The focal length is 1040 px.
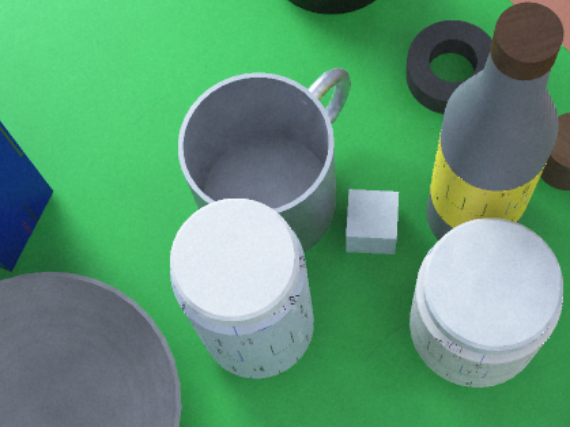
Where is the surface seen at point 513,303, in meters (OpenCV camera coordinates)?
(0.122, 0.048, 0.554)

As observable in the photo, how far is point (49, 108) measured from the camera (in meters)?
0.721

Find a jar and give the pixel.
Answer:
[244,286]

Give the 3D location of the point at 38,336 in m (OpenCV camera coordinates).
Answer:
(-0.156, 0.078, 0.658)

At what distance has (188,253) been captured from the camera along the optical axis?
52.8cm

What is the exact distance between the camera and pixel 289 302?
534 millimetres

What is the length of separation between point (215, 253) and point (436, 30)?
0.264 meters

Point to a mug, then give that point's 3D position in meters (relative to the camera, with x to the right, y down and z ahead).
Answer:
(267,147), at (-0.012, -0.044, 0.696)

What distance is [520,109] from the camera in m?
0.497

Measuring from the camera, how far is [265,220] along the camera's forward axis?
53.1cm

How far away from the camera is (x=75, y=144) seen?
71.0cm

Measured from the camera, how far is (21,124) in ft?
2.356

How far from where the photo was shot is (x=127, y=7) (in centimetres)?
74.4
